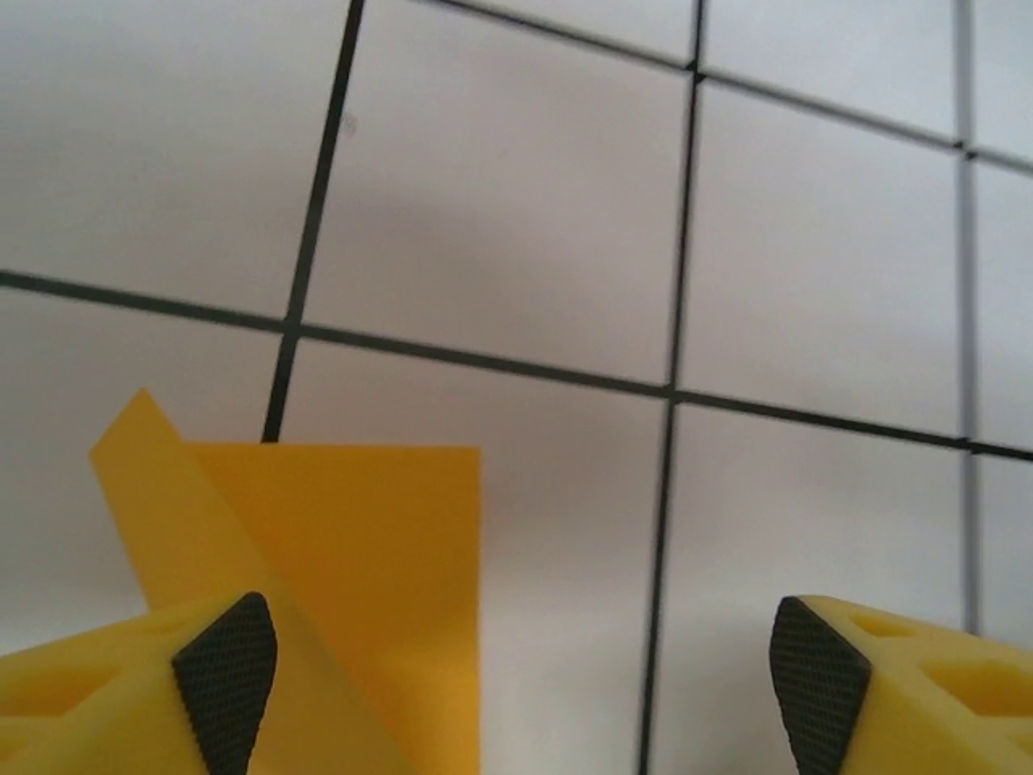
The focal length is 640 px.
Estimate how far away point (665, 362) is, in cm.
17.5
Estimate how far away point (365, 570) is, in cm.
13.3
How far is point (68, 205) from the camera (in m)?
0.146
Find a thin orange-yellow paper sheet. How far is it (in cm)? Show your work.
Position in the image: (357, 540)
Endpoints: (141, 583), (476, 583)
Span in pixels = 476 − 141 = 335 px
Physical span ≈ 7.3 cm
Depth = focal length × physical span / span in pixels = 640 × 7.3 / 335 = 13.9 cm
